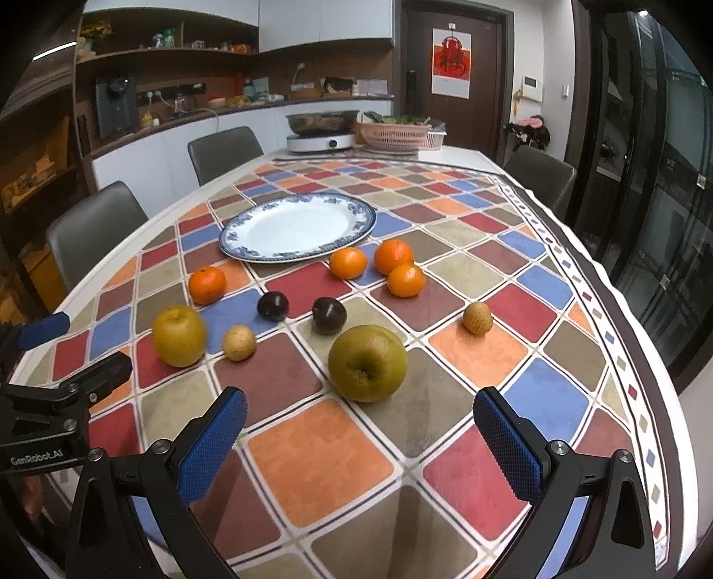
**If the small tan fruit at 476,316 got shoved toward the yellow-green round fruit at 367,362, would it move to the right from the camera's view?**
no

**A lid slides in horizontally and hides the yellow-green round fruit at 367,362 only after hiding the small tan fruit at 476,316. From which side of the image does it enter: right or left?**
right

